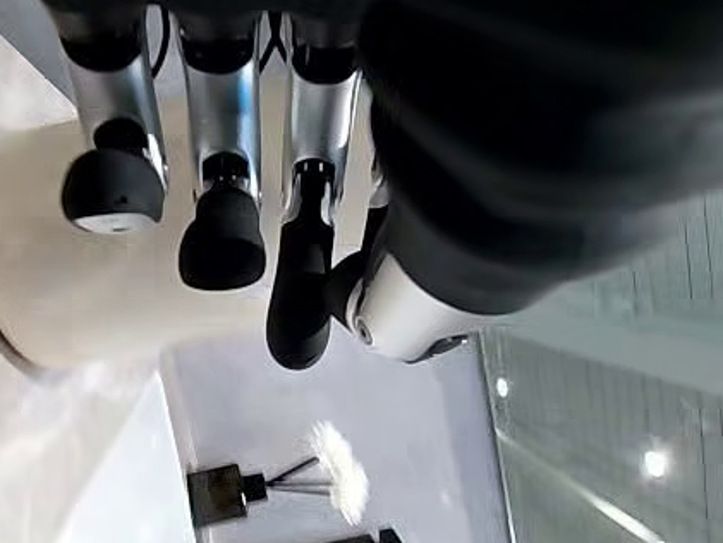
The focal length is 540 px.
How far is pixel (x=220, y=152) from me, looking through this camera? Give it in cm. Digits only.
13.4
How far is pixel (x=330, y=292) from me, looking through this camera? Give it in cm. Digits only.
12.3
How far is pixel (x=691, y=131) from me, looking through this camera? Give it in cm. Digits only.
5.2
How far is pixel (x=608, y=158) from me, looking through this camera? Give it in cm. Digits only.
5.3
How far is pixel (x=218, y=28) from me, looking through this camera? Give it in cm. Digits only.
10.9
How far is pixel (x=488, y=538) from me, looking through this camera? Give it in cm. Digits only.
56.6
